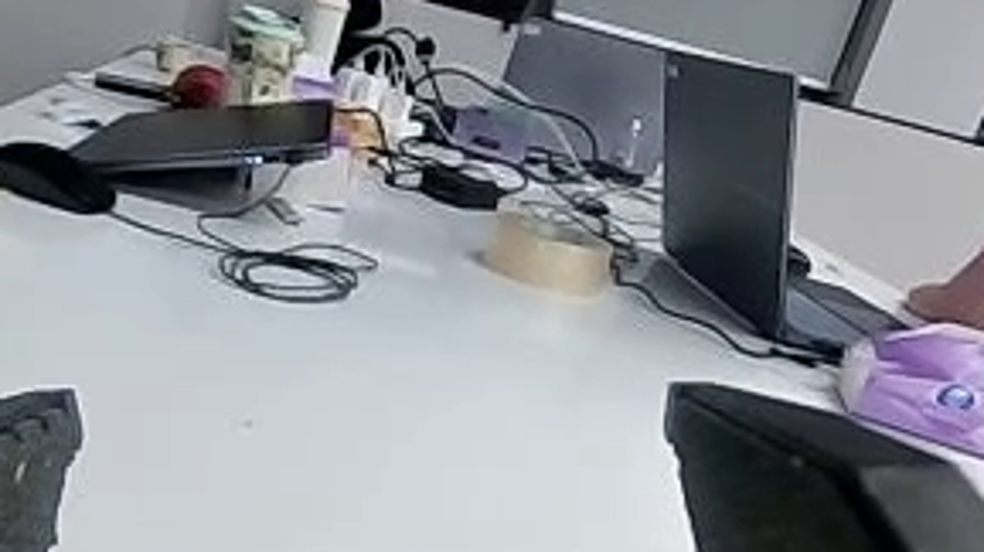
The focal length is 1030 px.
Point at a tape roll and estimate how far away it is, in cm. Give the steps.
Pixel: (546, 250)
Edge pixels: (495, 234), (609, 267)
Size in the image = √((609 − 495)² + (267 − 234)²) = 119 px
Actual size ≈ 10.6 cm
Distance from the camera = focal length × actual size ÷ size in the image = 1030 × 10.6 ÷ 119 = 91.7 cm
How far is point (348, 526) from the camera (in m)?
0.425
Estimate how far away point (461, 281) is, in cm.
86.8
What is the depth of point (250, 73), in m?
1.116
